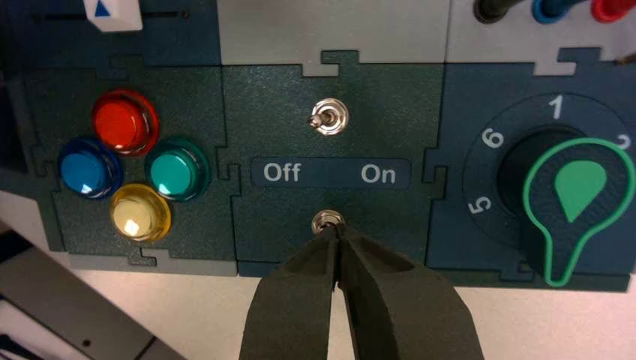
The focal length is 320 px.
1. Quick check: width of the top switch @ 328,118, in cm?
about 1.7 centimeters
2. I'd like to know the distance between the top switch @ 328,118 and the green knob @ 576,196. In cm, please.
about 10.5 centimeters
3. depth from camera for the green knob @ 576,196
In cm, please.
about 12.5 centimeters
